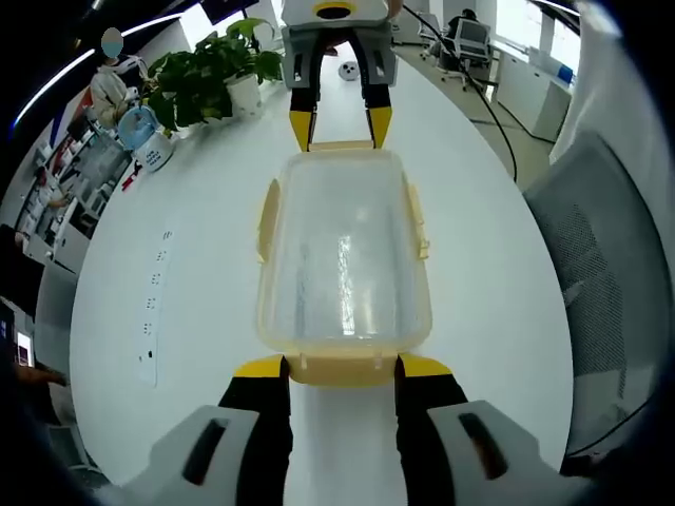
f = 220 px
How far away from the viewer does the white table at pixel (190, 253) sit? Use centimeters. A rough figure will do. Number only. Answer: 28
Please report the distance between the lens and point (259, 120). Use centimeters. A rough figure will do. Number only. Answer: 43
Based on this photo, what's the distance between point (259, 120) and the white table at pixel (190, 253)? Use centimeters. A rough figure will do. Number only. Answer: 35
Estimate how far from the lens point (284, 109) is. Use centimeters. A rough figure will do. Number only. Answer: 44
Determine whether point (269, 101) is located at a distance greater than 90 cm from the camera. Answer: no
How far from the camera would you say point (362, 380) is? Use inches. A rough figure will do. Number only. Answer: 4
